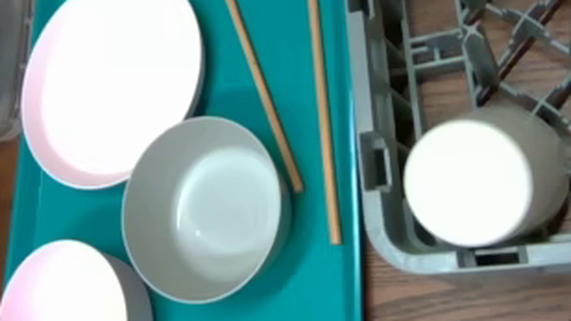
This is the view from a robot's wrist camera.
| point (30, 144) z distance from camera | 0.503 m. |
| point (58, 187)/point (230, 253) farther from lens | Point (58, 187). |
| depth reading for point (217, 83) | 0.460 m. |
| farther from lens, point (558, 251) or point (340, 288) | Point (340, 288). |
